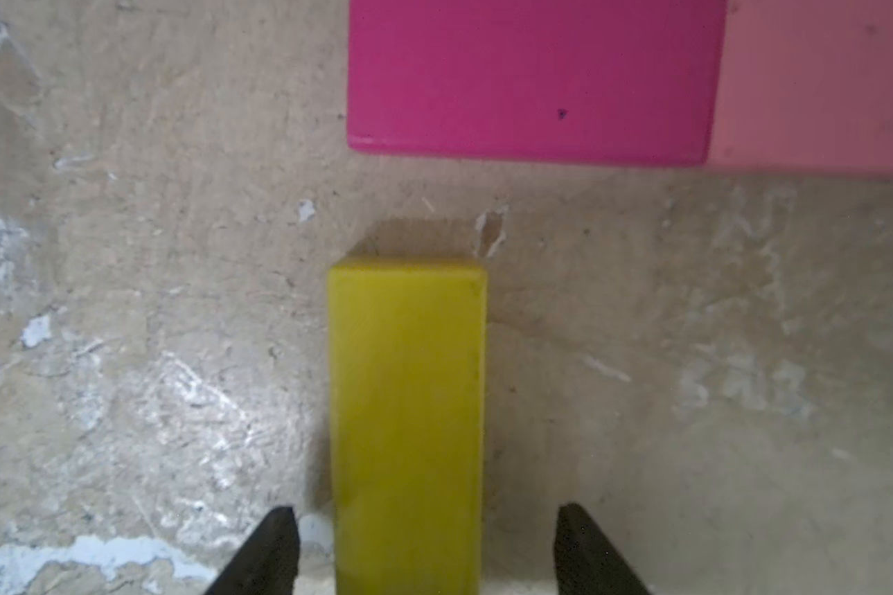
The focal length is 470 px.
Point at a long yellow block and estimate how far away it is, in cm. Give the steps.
Location: (404, 310)
Opposite edges: (332, 472), (481, 472)
Apparent size = 481 - 332 = 149 px
Actual size ≈ 2.8 cm
Depth = focal length × actual size / apparent size = 470 × 2.8 / 149 = 8.8 cm
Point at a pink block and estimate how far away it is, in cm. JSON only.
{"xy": [875, 73], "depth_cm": 7.5}
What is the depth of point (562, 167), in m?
0.093
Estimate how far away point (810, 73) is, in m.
0.075
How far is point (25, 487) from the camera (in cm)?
10.8
